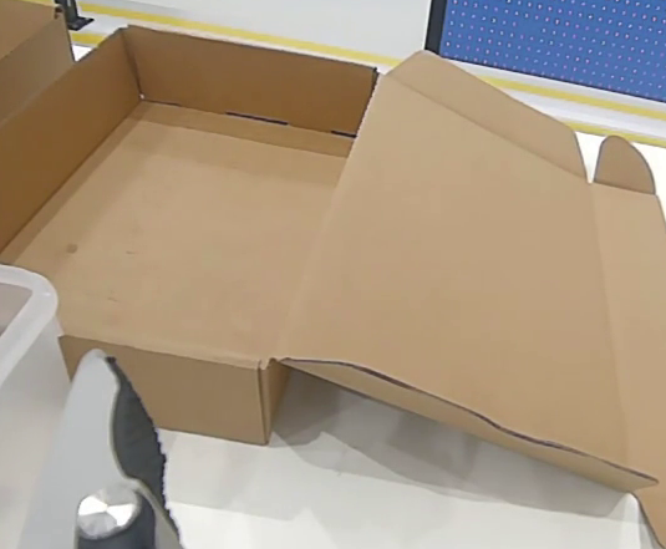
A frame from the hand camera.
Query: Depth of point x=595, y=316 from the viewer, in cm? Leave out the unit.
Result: 36.3
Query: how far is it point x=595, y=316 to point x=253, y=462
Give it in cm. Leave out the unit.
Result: 22.7
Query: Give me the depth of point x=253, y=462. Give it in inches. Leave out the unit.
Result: 12.2
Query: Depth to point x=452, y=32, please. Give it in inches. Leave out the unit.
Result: 91.8
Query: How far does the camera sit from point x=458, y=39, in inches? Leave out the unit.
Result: 92.1
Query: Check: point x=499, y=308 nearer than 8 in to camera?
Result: No.
